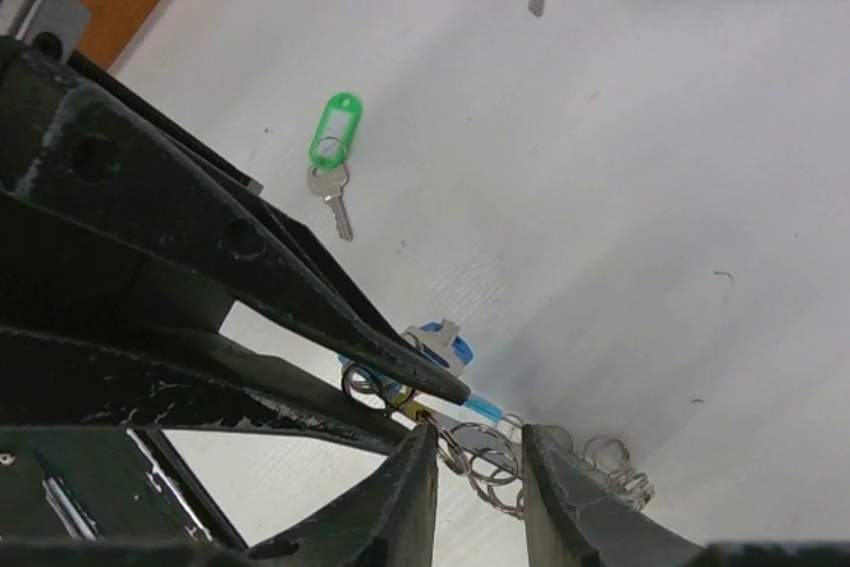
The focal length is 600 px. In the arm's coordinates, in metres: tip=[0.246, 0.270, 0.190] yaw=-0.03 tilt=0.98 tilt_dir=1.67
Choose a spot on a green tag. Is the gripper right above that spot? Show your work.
Green tag: pixel (343, 110)
Going straight down, the gripper lands at: (543, 422)
Gap right in the image ≈ -0.118 m
Gap up in the image ≈ 0.186 m
Image right, in the arm's axes = (cos(yaw), sin(yaw)) = (cos(-0.03), sin(-0.03)) = (1.000, -0.030)
Image up, in the arm's axes = (-sin(yaw), cos(yaw)) = (0.030, 1.000)
Move = gap right × image right + gap up × image up = -0.118 × (1.000, -0.030) + 0.186 × (0.030, 1.000) = (-0.112, 0.190) m
Target = tip + move = (0.246, 0.270) + (-0.112, 0.190) = (0.134, 0.460) m
Distance to move = √((-0.112)² + 0.190²) = 0.221 m
Lined up (within 0.02 m)? 0.221 ≥ 0.02, so no
